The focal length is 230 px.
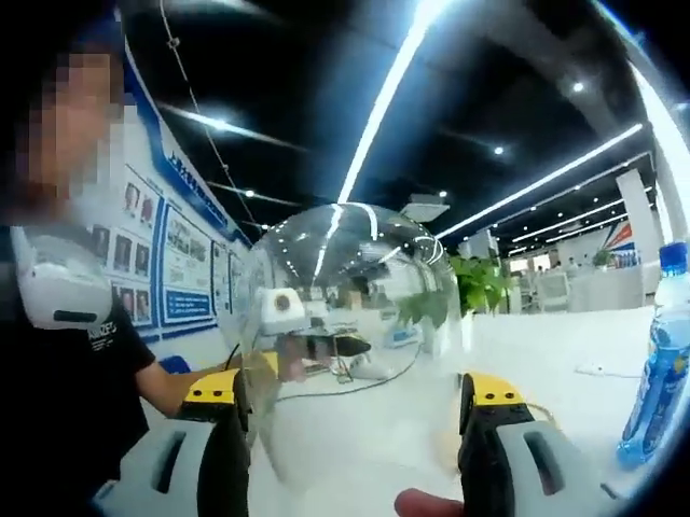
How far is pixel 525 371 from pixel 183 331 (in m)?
2.459

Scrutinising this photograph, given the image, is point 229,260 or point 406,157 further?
point 229,260

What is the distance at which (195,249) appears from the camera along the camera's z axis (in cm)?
216.7

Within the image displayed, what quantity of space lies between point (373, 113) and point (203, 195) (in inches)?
88.17

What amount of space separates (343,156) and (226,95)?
1713mm

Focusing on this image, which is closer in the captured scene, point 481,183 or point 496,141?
point 496,141

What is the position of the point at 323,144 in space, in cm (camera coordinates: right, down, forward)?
(-37.8, -150.3, 257.2)

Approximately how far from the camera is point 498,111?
1.812m

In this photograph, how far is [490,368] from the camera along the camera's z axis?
1.425 feet

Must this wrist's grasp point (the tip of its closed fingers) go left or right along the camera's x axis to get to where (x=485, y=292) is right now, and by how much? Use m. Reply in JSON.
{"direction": "right", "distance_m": 0.365}

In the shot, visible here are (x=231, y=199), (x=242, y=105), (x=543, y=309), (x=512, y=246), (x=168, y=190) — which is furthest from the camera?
(x=512, y=246)

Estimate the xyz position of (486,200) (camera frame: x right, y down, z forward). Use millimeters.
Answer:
(2525, -1213, 3708)

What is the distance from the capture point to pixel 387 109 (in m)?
1.757

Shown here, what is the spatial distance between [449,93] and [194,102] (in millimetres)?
2679

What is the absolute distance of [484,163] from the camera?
276.2 cm

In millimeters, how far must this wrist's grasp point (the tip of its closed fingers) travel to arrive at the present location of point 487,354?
595

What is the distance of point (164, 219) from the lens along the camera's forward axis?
146.8 centimetres

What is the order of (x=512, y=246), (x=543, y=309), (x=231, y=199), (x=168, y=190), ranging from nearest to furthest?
(x=168, y=190) → (x=543, y=309) → (x=231, y=199) → (x=512, y=246)

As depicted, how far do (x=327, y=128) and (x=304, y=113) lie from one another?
0.351 metres

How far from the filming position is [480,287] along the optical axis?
0.566m

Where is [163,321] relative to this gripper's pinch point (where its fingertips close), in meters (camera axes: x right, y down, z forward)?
(-1.600, 0.421, 1.236)

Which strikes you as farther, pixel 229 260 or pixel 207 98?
pixel 229 260

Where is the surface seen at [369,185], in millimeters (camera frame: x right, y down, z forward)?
(246, -1280, 3558)

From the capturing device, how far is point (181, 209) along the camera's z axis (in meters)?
1.794

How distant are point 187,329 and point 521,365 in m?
2.524

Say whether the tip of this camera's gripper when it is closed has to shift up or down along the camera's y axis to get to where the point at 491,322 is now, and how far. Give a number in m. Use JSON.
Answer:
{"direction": "down", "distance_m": 0.246}

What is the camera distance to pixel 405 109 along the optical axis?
81.07 inches
